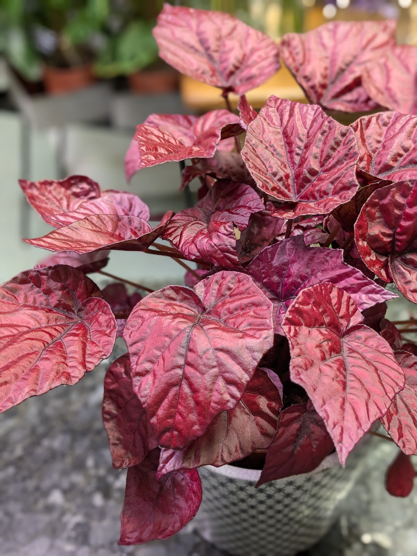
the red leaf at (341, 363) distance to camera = 20.3 inches
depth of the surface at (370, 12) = 52.8 inches
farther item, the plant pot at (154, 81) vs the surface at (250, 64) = the plant pot at (154, 81)
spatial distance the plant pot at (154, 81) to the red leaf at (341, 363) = 48.7 inches
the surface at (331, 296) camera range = 21.1 inches
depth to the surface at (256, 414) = 21.7 inches
